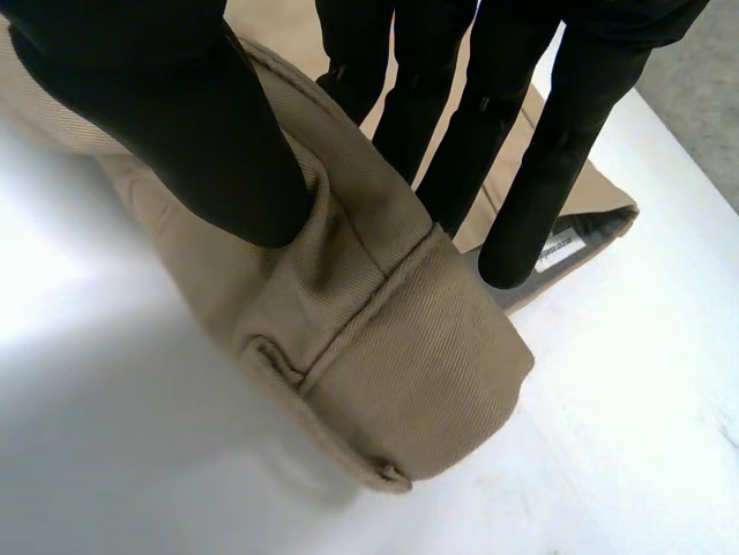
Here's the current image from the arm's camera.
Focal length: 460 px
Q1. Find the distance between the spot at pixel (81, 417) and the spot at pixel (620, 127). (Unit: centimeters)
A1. 55.5

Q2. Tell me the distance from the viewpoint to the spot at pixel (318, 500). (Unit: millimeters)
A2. 160

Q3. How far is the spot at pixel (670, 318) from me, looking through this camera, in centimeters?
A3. 34.1

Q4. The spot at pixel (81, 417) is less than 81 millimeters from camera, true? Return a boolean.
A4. false

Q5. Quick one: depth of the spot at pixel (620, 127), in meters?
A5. 0.499

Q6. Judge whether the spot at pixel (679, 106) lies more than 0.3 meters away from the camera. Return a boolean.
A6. true

